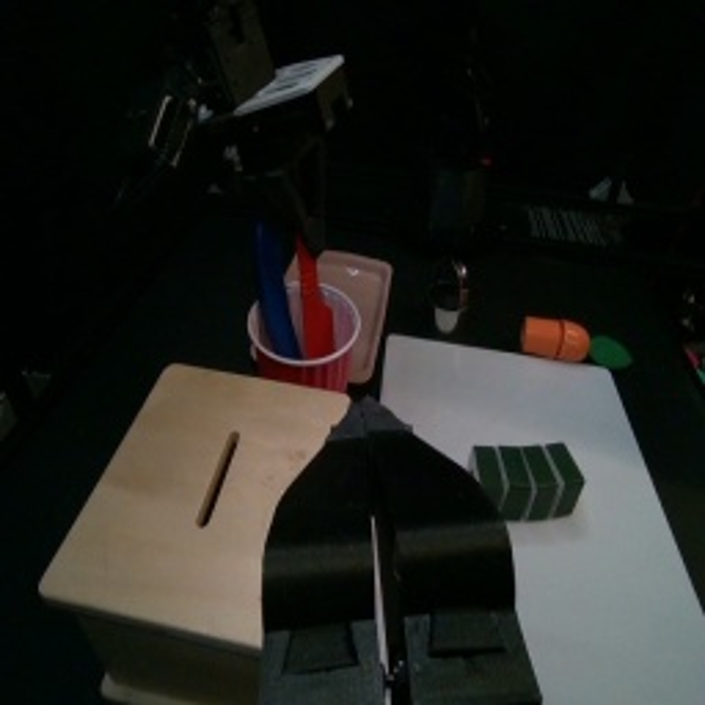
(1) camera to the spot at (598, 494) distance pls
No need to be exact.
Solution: 40 centimeters.
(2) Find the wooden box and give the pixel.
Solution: (207, 499)
